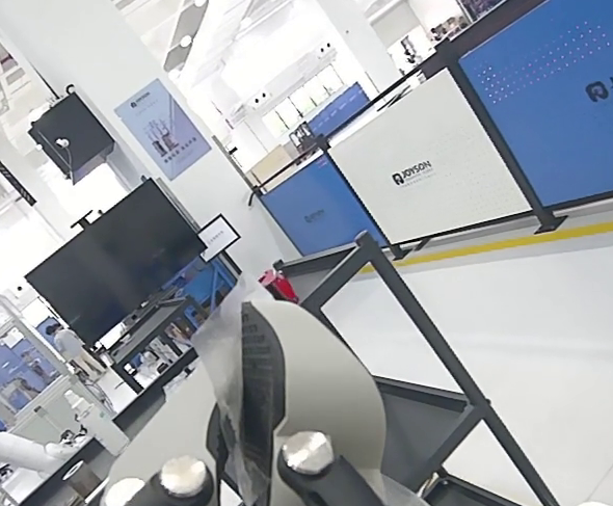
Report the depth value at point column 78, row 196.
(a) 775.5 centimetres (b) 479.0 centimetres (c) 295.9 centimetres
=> b
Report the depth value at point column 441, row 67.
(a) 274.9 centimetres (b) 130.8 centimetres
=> a
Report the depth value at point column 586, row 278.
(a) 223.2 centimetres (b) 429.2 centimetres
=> a
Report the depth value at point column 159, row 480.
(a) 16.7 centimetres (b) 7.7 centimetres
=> b
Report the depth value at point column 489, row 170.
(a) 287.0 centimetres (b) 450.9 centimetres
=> a
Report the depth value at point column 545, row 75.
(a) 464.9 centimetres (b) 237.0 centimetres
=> b
